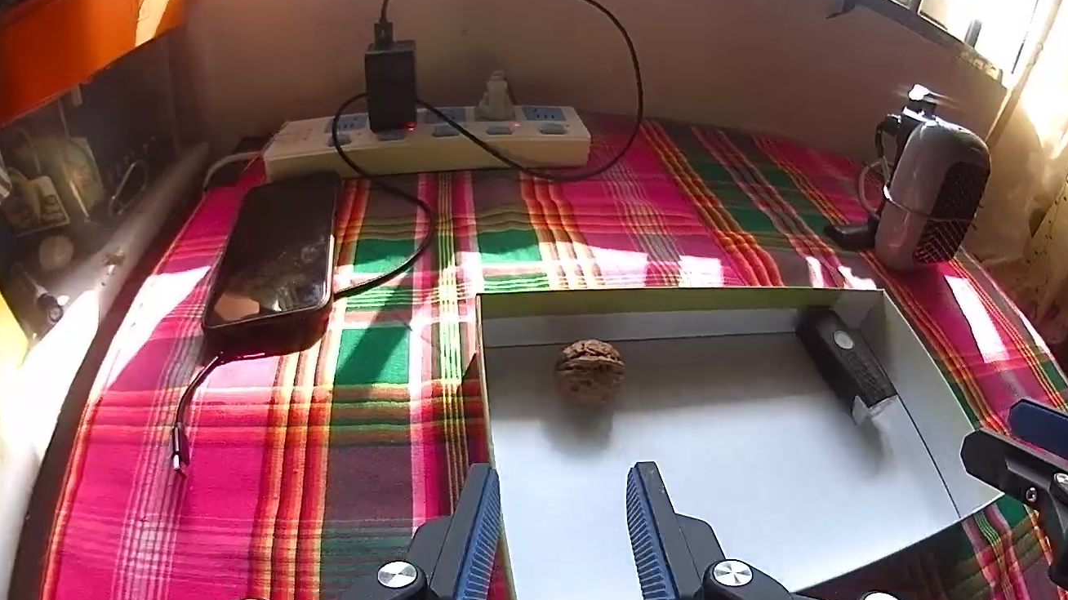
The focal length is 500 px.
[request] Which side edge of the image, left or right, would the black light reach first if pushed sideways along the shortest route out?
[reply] right
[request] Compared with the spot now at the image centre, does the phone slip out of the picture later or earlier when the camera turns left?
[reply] later
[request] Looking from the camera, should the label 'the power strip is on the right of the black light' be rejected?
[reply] yes
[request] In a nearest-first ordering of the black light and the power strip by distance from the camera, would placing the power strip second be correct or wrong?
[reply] correct
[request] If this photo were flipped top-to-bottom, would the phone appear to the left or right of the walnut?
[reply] left
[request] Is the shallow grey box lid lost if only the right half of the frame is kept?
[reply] no
